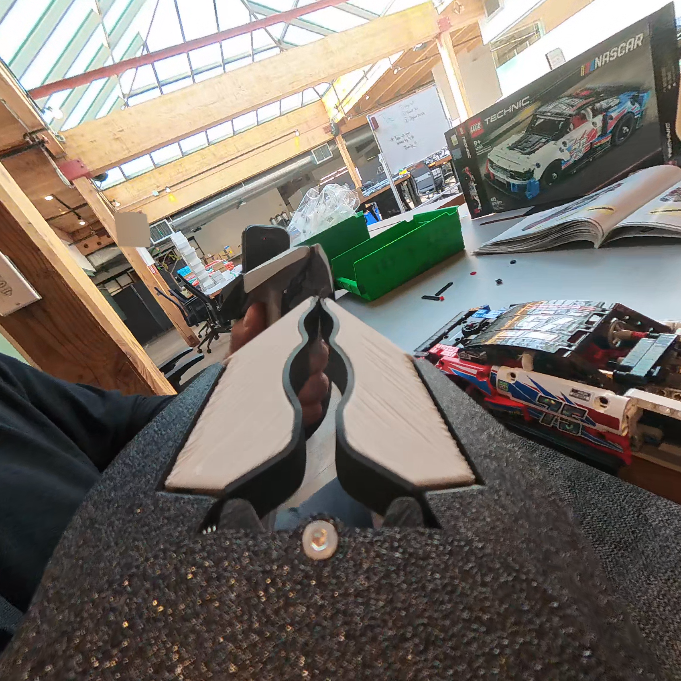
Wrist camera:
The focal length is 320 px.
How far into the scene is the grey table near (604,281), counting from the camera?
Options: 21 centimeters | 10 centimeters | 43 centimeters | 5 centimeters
43 centimeters
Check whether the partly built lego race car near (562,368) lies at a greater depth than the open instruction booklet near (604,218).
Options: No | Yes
No
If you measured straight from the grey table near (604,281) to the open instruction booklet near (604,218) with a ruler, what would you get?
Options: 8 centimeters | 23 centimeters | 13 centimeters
13 centimeters
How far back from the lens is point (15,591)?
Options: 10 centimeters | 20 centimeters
20 centimeters
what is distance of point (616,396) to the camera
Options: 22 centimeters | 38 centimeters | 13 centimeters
22 centimeters
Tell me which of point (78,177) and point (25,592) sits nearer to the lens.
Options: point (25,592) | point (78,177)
point (25,592)
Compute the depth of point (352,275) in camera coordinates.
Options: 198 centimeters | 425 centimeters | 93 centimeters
93 centimeters
